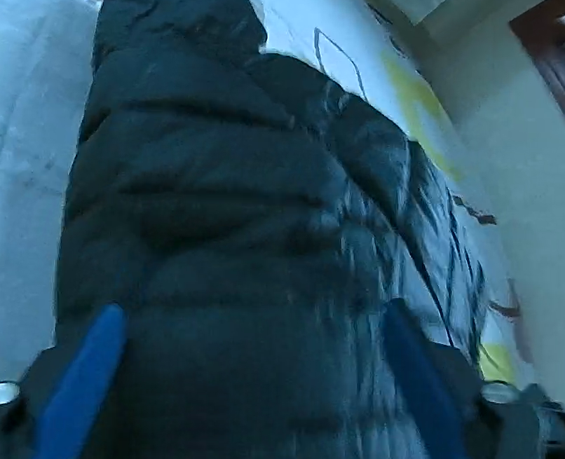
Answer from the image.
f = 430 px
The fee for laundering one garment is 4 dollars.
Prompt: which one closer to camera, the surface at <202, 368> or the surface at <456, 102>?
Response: The surface at <202, 368> is closest.

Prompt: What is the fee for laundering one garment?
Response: The fee for laundering one garment is 4 dollars.

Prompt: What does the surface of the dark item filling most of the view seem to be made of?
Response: It seems to be made of a smooth, quilted synthetic fabric.

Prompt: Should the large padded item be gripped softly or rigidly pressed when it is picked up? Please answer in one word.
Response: Softly

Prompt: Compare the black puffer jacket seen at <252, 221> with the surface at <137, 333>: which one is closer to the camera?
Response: The surface at <137, 333>, I think.

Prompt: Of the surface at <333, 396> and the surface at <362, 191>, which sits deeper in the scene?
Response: Looks like the surface at <362, 191>.

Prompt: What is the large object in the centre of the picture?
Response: It is a dark puffer garment, apparently a jacket or vest.

